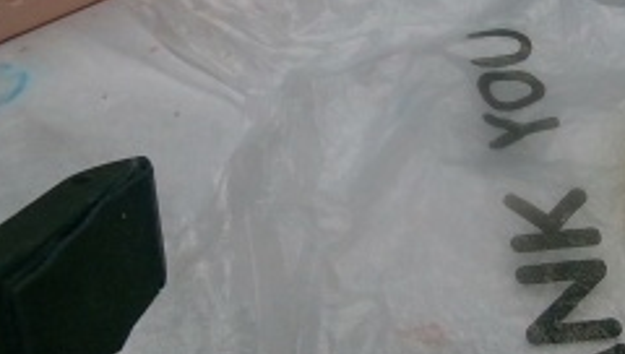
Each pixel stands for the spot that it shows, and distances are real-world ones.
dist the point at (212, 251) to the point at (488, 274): 93 millimeters
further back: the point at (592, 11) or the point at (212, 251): the point at (592, 11)
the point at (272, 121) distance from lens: 241 millimeters
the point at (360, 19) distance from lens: 279 millimeters
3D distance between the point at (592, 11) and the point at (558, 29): 18 millimeters
